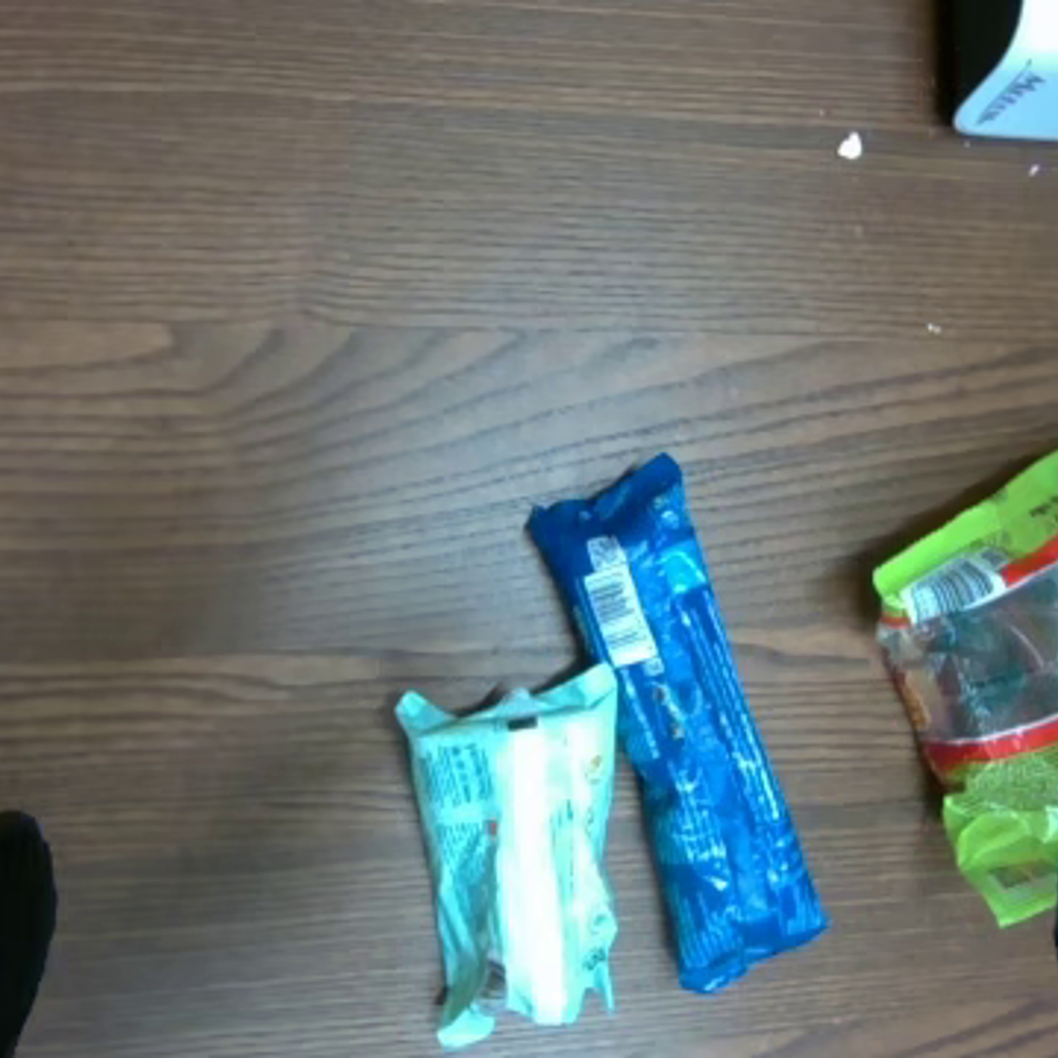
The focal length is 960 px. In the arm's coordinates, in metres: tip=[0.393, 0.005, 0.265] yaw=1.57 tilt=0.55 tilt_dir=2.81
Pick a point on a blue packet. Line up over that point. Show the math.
Blue packet: pixel (618, 545)
Going straight down, the gripper lands at: (395, 665)
Gap right in the image ≈ 0.079 m
Gap up in the image ≈ 0.046 m
Image right, in the arm's axes = (cos(yaw), sin(yaw)) = (cos(1.57), sin(1.57)) = (0.001, 1.000)
Image up, in the arm's axes = (-sin(yaw), cos(yaw)) = (-1.000, 0.001)
Move = gap right * image right + gap up * image up = 0.079 * (0.001, 1.000) + 0.046 * (-1.000, 0.001) = (-0.046, 0.079) m
New position = tip + move = (0.393, 0.005) + (-0.046, 0.079) = (0.347, 0.084) m
Distance to move = sqrt((-0.046)^2 + 0.079^2) = 0.091 m
Lined up already (within 0.02 m)? 0.091 >= 0.02, so no
